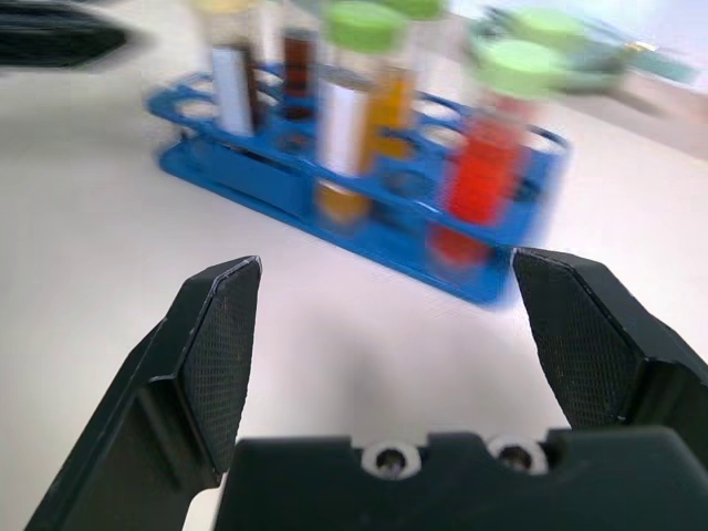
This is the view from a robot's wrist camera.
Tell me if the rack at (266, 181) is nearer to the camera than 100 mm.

no

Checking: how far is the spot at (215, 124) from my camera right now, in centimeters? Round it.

Roughly 24 cm.

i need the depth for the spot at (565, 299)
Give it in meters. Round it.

0.08 m.

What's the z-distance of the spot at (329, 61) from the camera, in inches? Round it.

The camera is 7 in from the spot at (329, 61).

